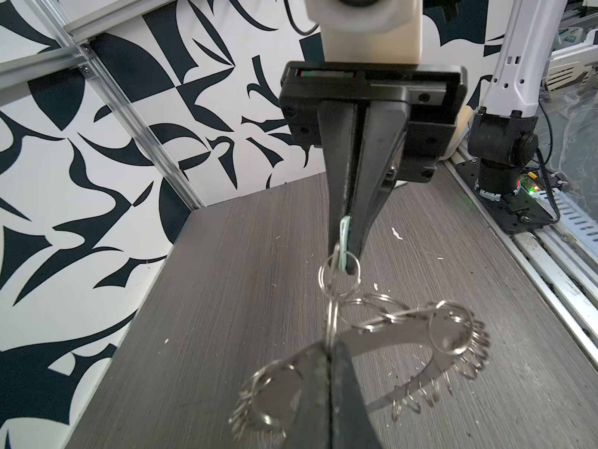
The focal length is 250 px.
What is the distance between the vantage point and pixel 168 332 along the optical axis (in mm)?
505

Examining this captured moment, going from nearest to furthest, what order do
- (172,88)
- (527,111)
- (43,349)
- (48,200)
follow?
(527,111) < (43,349) < (48,200) < (172,88)

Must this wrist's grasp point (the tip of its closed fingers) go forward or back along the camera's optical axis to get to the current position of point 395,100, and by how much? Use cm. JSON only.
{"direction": "forward", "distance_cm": 2.2}

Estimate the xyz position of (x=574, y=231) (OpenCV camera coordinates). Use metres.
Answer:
(0.414, 0.010, 0.328)

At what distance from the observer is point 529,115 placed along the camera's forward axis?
315 mm

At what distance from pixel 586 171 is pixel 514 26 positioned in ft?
0.945

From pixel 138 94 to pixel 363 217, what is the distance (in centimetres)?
76.1

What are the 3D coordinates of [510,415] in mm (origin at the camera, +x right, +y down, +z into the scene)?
(220, 185, 242)

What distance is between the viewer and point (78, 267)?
536 mm

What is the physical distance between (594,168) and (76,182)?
98.5 centimetres

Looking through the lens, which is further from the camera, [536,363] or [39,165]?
[39,165]

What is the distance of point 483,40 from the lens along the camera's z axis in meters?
0.536

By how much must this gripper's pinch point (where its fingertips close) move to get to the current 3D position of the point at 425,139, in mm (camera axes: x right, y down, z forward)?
(66, -95, 46)

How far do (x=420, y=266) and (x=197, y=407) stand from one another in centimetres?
38.4

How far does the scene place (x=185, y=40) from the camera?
23.12 inches

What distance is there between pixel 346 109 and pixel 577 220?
458 millimetres

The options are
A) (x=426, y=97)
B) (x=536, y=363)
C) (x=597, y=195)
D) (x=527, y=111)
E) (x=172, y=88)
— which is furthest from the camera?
(x=172, y=88)

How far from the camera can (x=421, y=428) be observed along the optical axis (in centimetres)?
26.6

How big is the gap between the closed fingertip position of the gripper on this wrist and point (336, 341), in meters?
0.011

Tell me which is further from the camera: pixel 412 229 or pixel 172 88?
pixel 172 88

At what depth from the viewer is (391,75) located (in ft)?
0.418

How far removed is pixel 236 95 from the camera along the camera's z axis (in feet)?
2.145

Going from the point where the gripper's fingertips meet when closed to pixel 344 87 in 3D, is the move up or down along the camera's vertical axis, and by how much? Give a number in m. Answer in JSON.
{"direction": "up", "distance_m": 0.115}

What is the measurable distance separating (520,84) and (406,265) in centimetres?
29.1

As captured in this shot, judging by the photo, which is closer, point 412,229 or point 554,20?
point 554,20

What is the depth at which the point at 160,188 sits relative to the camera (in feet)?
2.507

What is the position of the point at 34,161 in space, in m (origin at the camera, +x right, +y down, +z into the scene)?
(-0.469, -0.107, 0.510)
